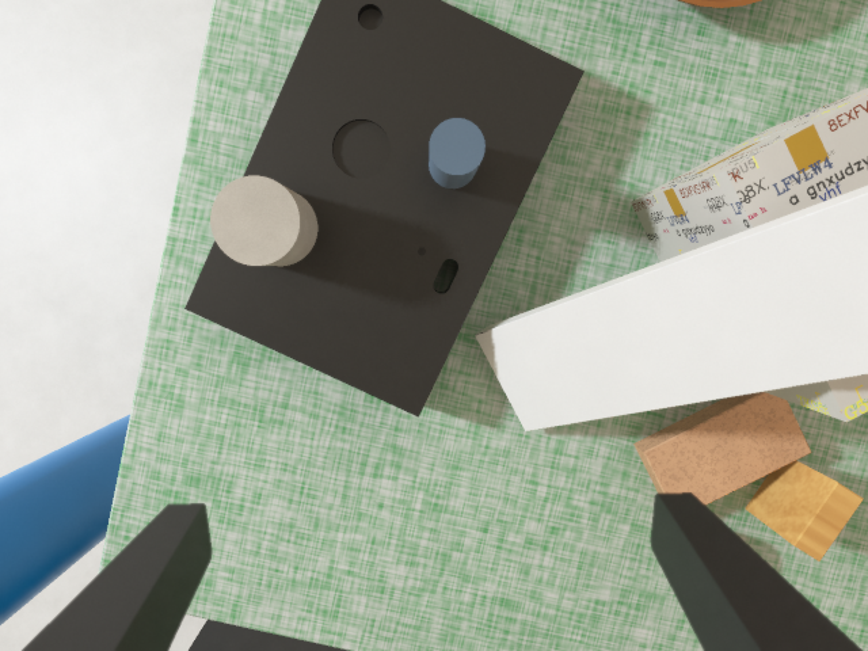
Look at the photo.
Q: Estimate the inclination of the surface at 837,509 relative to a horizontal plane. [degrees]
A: 0°.
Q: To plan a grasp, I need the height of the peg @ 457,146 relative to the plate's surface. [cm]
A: 5.3 centimetres.
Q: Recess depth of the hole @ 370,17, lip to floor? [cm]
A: 0.7 centimetres.
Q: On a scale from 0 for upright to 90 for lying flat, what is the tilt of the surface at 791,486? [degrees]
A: 0°.
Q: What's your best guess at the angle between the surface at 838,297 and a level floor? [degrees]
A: 49°.
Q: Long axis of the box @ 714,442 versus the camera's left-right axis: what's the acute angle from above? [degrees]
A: 27°.
